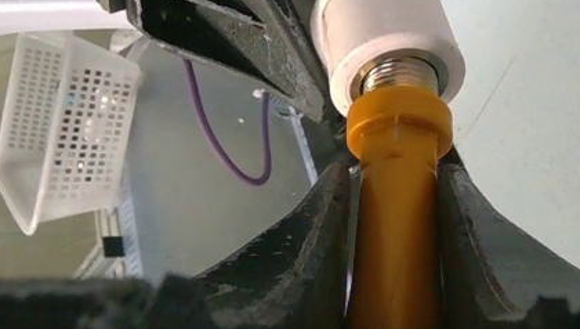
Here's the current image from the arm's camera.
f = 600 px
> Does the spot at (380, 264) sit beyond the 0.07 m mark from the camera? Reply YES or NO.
YES
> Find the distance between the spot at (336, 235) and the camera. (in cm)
10.8 cm
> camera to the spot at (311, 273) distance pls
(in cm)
8.6 cm
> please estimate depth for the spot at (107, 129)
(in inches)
33.2 in
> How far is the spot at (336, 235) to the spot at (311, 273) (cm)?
2.3 cm
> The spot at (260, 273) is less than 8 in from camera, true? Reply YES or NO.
YES
